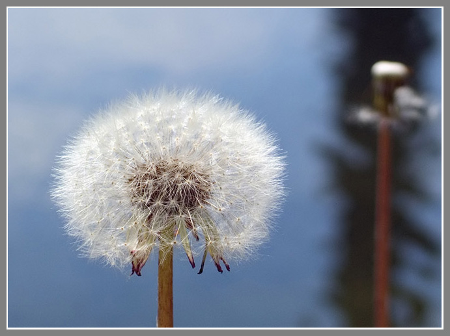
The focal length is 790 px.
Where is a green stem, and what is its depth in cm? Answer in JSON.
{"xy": [165, 286], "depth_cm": 15.3}
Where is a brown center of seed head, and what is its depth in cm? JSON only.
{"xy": [169, 187], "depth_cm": 15.3}
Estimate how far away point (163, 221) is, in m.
0.15
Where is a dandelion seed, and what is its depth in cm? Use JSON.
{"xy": [169, 180], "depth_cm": 15.3}
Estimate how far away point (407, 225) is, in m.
0.20
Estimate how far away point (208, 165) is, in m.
0.16
